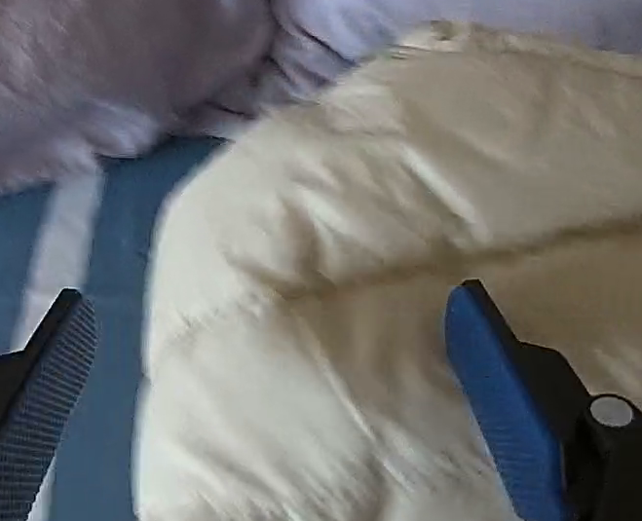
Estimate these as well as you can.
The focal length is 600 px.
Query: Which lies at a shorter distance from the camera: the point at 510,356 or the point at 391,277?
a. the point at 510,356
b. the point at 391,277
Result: a
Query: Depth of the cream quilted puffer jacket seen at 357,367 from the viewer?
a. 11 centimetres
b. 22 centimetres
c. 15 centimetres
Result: a
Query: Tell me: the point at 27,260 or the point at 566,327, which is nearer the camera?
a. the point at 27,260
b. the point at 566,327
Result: b
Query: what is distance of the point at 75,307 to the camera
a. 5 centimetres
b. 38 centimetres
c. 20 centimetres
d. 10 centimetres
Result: d
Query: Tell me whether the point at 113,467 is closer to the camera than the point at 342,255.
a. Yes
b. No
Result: b
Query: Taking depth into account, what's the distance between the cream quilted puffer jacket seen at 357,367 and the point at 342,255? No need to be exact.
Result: 2 centimetres
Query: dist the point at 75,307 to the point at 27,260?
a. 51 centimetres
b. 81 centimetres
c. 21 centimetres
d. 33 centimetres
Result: c
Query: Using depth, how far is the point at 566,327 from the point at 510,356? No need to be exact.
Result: 3 centimetres
